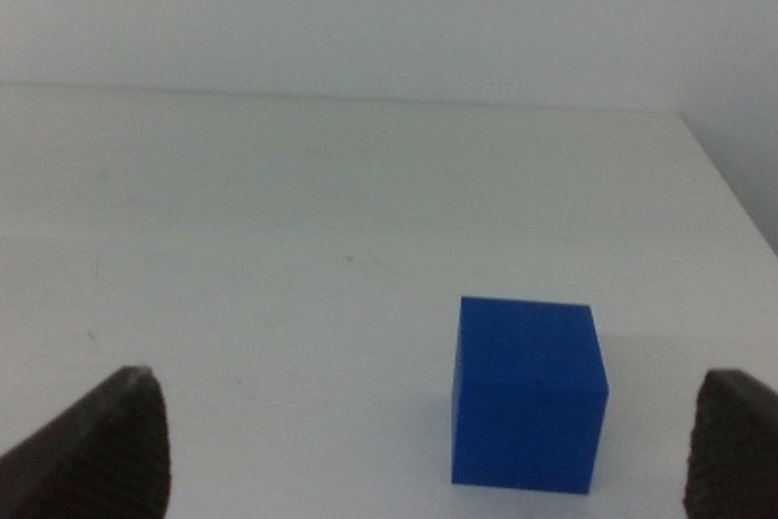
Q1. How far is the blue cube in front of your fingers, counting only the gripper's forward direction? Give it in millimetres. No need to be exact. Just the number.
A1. 149

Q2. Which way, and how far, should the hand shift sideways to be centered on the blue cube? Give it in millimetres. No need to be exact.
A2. right: 41

